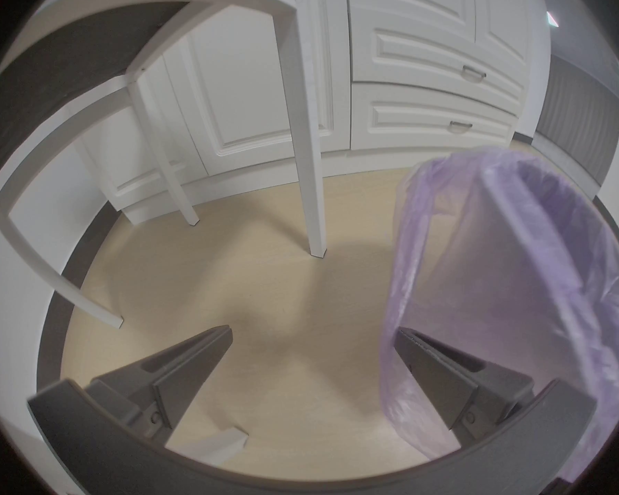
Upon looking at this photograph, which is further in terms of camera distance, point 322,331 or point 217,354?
point 322,331

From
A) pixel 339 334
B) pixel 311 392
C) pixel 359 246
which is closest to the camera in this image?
pixel 311 392

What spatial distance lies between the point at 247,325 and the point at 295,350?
89mm

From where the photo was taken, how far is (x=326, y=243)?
32.8cm

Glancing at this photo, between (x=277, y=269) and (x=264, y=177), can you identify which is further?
(x=264, y=177)

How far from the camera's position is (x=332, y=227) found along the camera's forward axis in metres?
0.390

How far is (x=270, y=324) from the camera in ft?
0.879

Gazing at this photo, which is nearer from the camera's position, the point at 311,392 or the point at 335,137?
the point at 311,392

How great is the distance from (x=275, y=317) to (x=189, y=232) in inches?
13.84

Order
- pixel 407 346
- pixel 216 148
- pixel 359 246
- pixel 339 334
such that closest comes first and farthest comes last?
pixel 407 346 → pixel 339 334 → pixel 359 246 → pixel 216 148

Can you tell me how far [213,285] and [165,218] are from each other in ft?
1.234

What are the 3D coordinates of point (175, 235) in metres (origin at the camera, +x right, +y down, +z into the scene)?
(-0.380, -0.032, 0.432)

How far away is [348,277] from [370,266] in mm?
46

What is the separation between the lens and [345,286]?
29.6 cm

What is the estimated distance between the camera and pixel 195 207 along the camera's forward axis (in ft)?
1.650

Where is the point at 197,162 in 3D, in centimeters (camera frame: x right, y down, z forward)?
(-30.0, -22.5, 40.2)

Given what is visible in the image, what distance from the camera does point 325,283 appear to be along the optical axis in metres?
0.306

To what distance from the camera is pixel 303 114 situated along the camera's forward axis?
15.4 cm

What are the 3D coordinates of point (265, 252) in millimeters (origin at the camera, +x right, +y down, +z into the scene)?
(-90, 10, 363)

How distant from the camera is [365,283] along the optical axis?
29.6 cm

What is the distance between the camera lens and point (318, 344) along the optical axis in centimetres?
24.2

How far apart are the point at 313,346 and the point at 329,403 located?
0.273ft

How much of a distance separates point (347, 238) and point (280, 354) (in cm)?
24.8
